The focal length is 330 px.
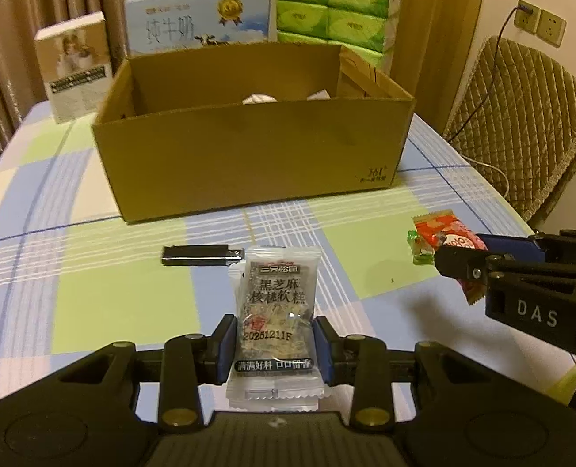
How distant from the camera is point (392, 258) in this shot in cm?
33.6

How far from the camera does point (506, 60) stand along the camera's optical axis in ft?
2.211

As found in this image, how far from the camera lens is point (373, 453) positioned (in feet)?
0.160

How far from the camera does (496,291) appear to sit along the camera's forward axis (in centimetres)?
11.3

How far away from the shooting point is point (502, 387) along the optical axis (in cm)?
6.1

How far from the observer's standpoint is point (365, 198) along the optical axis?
15.74 inches

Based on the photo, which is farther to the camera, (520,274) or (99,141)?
(99,141)

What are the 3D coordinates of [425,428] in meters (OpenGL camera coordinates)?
(0.028, -0.038, -0.053)

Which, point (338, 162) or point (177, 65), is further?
point (177, 65)

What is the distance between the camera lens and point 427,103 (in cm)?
95.6

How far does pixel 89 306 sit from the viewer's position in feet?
0.876

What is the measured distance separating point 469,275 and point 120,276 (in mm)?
297

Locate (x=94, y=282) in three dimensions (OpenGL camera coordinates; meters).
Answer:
(-0.192, -0.048, -0.286)

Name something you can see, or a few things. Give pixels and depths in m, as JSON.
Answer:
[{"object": "sesame packet", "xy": [275, 315], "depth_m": 0.144}]

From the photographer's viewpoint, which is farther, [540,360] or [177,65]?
[177,65]

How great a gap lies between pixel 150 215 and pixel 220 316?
0.483ft

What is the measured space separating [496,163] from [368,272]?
29.38 inches

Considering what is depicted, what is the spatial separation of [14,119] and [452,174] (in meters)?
1.757
